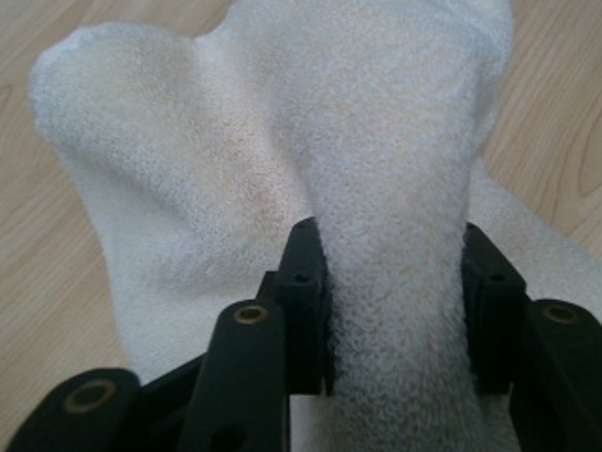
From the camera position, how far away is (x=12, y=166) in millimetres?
220

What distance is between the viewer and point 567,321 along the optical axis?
6.5cm

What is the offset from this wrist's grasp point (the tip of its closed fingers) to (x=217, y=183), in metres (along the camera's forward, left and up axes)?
(0.008, 0.044, 0.020)

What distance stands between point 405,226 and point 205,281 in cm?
7.0

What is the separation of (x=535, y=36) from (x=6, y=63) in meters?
0.281

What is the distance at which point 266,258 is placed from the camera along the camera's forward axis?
11.8 centimetres

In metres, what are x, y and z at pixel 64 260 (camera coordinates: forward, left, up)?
(0.209, 0.114, -0.017)

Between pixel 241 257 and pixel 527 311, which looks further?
pixel 241 257

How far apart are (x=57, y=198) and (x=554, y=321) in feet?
0.734

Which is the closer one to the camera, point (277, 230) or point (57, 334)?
point (277, 230)

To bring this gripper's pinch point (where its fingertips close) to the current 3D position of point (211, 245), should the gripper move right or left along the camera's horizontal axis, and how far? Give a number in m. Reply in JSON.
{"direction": "left", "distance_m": 0.046}

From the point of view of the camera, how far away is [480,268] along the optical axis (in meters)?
0.076

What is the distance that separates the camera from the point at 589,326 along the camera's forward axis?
64mm

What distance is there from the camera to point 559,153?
0.637ft

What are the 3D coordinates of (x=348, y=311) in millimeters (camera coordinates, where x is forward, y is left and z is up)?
(82, -10, -17)

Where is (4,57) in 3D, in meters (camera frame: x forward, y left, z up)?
(0.231, 0.156, 0.089)

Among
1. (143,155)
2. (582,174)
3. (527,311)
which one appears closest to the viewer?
(527,311)

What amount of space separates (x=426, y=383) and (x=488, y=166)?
0.154m

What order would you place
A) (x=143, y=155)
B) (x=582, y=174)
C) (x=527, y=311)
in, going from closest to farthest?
(x=527, y=311), (x=143, y=155), (x=582, y=174)

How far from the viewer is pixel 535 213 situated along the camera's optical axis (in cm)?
17.9

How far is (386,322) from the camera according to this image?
78 millimetres

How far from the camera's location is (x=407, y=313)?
7.7cm

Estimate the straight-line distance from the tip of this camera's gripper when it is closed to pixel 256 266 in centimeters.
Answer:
3.4

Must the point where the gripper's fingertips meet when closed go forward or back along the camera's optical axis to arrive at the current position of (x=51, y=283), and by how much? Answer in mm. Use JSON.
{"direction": "forward", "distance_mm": 96}

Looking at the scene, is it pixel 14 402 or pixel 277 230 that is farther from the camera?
pixel 14 402
